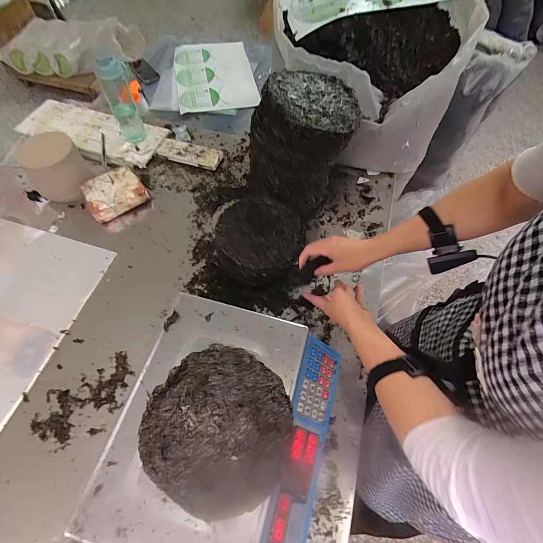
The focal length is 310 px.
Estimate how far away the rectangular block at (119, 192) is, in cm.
83.2
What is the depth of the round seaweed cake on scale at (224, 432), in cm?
40.9
